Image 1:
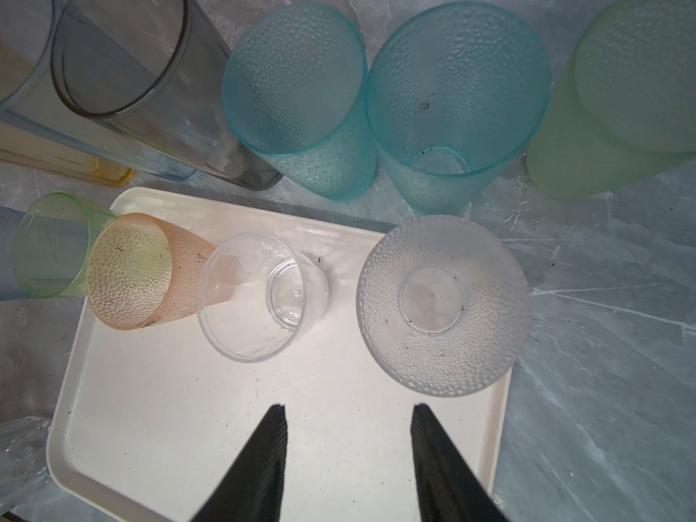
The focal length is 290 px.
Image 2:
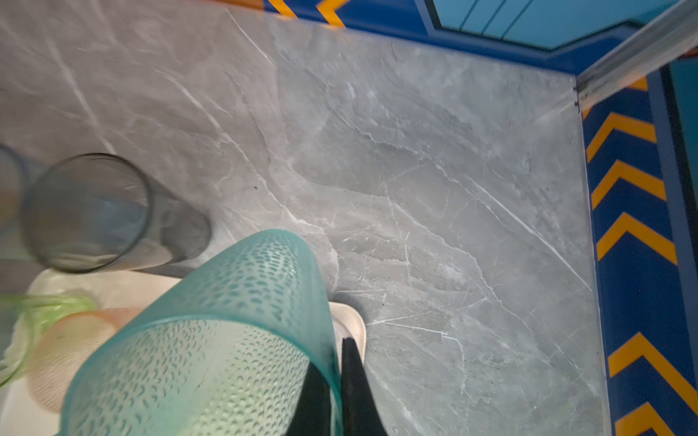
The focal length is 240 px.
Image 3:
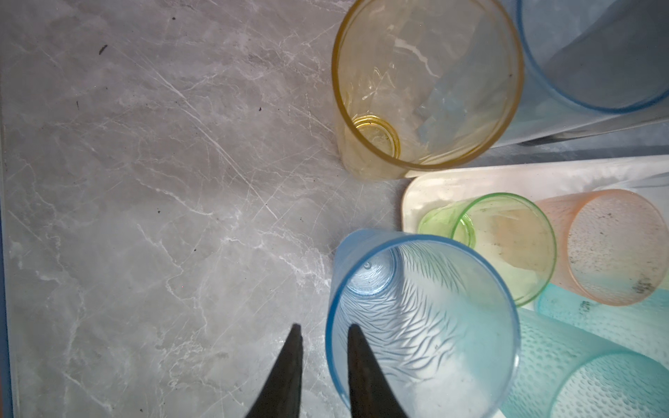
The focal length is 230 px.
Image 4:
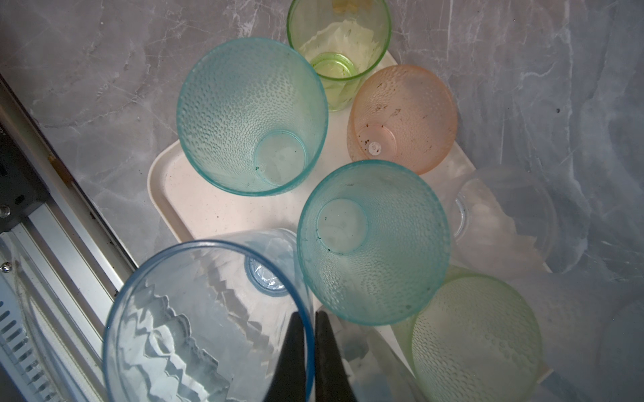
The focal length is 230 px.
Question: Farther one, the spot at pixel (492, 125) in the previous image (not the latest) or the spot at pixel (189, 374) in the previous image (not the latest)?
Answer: the spot at pixel (189, 374) in the previous image (not the latest)

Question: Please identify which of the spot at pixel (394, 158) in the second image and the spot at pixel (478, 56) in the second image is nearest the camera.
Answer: the spot at pixel (394, 158) in the second image

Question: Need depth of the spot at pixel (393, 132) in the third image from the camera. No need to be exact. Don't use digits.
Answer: nine inches

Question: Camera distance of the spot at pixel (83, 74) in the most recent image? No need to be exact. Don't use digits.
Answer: nine inches

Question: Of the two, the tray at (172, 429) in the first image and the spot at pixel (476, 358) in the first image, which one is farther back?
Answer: the tray at (172, 429) in the first image

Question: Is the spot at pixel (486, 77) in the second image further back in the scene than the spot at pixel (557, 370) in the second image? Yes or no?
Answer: yes

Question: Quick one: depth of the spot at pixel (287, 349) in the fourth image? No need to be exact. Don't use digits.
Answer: three inches

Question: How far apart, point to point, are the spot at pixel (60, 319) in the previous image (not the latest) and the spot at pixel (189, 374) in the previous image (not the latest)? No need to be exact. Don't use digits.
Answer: six inches

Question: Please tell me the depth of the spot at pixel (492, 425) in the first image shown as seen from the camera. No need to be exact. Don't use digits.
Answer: eight inches

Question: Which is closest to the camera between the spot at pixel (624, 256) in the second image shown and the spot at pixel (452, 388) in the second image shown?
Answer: the spot at pixel (452, 388) in the second image shown

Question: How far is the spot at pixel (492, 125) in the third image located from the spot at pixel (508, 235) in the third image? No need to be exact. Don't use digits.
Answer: five inches

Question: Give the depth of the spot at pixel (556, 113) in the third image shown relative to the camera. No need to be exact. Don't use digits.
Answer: four inches

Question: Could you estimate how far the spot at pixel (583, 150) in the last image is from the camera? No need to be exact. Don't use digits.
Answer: nine inches

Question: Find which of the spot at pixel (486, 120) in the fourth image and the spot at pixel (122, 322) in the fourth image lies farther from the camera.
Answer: the spot at pixel (486, 120) in the fourth image

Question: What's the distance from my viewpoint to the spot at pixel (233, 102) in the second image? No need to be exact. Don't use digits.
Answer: fourteen inches

